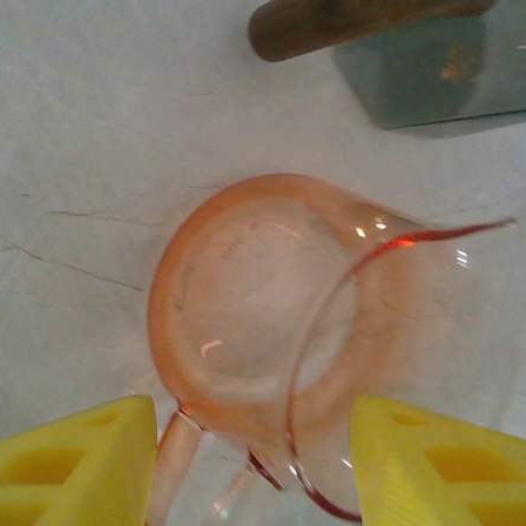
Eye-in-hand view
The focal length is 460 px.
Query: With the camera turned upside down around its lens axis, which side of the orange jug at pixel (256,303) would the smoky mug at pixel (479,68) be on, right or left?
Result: left
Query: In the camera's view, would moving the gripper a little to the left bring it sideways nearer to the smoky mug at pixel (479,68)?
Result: no
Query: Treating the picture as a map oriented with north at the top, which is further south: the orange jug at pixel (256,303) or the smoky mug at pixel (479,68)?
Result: the orange jug
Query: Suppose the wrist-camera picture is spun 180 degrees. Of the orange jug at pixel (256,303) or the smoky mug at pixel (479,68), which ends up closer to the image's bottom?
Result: the smoky mug
